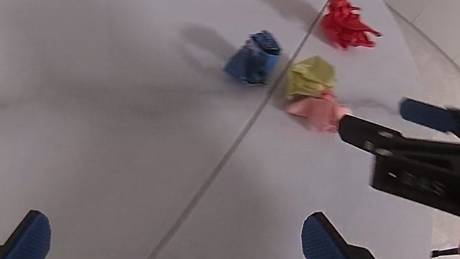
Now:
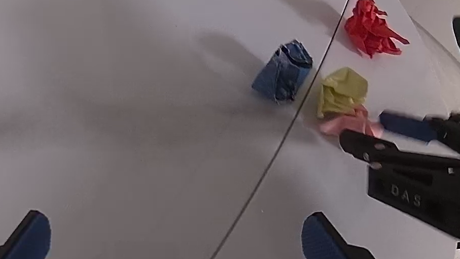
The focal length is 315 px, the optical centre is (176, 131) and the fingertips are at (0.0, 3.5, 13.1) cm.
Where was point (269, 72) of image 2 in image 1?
[240, 58]
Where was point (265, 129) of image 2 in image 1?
[237, 108]
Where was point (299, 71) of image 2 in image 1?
[269, 57]
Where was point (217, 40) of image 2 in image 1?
[198, 32]
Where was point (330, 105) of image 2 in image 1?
[299, 89]
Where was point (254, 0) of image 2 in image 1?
out of view
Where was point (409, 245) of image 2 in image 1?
[385, 240]
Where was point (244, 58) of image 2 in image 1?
[221, 47]
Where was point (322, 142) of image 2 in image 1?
[291, 121]
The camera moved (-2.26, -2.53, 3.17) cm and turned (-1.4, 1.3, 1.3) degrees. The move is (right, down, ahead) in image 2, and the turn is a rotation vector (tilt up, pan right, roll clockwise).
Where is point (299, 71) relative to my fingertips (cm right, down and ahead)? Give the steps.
Match in image 1: (269, 57)
Lens distortion: too large to triangulate
Depth ≈ 22.1 cm
Right of the camera ≈ 9.3 cm
Down from the camera ≈ -4.6 cm
Offset = (right, down, depth) - fingertips = (9.3, -4.6, 22.1) - (0.0, 3.5, 13.1) = (9.3, -8.1, 9.0) cm
Would the fingertips close on that exact spot? no
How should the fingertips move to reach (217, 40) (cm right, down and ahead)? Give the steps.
Match in image 1: (198, 32)
Lens distortion: small
With the camera's turn undone = (198, 32) rotated by (1.4, -1.3, -1.3) degrees = (189, 23)
Shift in x = 189 - 217 = -28 px
Pixels from centre = 189 - 176 = 13 px
Depth = (focal length · move right - pixels from centre · move ahead) / shift = (315 · (-2.26) - 13 · 3.17) / (-28) = (-711.9 - 41.21) / (-28) = -753.11 / (-28) = 26.9 cm
Right of the camera ≈ 3.7 cm
Down from the camera ≈ -8.1 cm
Offset = (right, down, depth) - fingertips = (3.7, -8.1, 26.9) - (0.0, 3.5, 13.1) = (3.7, -11.6, 13.8) cm
Would the fingertips close on that exact spot? no
